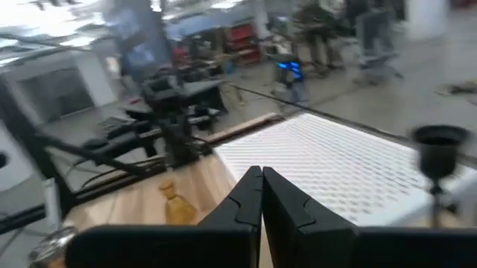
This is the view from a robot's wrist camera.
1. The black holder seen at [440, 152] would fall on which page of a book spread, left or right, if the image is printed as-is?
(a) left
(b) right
(b)
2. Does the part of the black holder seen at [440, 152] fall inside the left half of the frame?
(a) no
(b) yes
(a)
